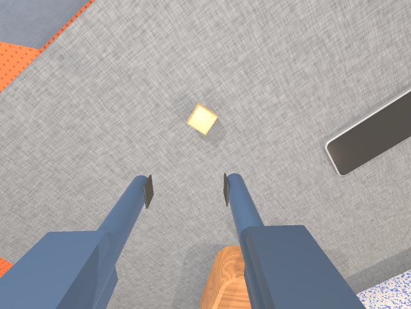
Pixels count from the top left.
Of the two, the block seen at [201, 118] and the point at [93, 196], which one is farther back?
The point at [93, 196].
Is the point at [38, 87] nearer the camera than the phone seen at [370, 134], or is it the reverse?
The point at [38, 87].
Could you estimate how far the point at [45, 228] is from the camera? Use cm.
30.7 cm.
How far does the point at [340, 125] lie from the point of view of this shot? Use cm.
27.3 cm.
